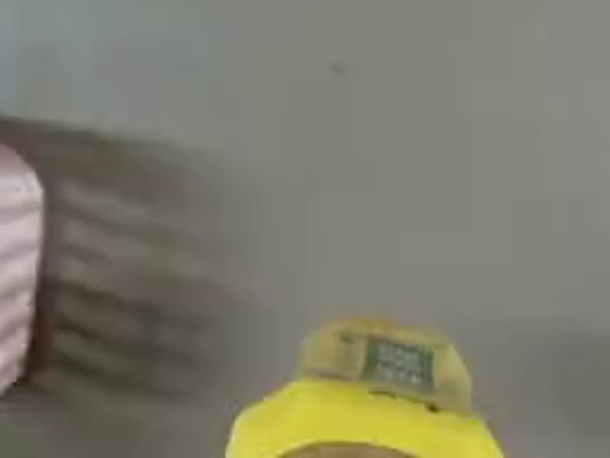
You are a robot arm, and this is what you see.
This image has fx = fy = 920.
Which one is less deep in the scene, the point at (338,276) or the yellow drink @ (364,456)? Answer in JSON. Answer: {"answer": "yellow drink @ (364,456)"}
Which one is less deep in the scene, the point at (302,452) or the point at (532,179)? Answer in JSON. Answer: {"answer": "point at (302,452)"}
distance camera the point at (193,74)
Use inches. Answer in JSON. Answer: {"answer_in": 21.7}
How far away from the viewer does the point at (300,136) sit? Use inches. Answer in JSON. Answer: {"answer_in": 21.6}
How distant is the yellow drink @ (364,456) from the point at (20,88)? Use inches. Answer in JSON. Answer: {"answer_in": 17.4}
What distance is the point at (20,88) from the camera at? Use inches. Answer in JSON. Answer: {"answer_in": 22.1}
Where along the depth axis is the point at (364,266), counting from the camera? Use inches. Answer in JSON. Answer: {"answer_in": 21.7}
